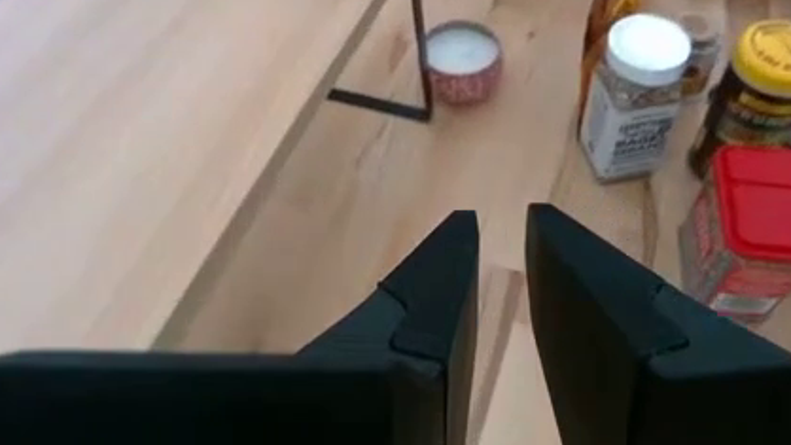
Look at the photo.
Query: Which way in the image should the small white-lidded jar seen at x=631, y=108 be dragged so it ends up nearer the yellow-topped jar seen at x=778, y=67, right or left?
Result: Right
Query: Would the left-right distance between the small white-lidded jar seen at x=631, y=108 and the yellow-topped jar seen at x=778, y=67 start shrinking if the small white-lidded jar seen at x=631, y=108 rolled toward the left of the picture?
Result: No
